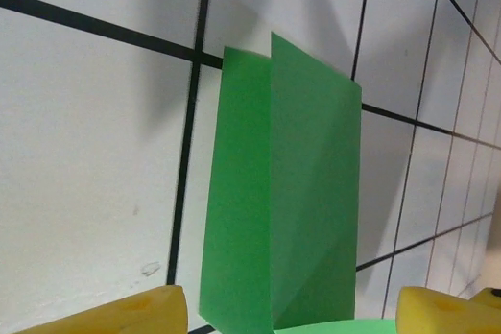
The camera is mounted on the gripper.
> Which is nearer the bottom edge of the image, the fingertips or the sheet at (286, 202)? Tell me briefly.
The fingertips are nearer the bottom of the image than the sheet at (286, 202).
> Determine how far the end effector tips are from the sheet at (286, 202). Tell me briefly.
Roughly 45 millimetres.
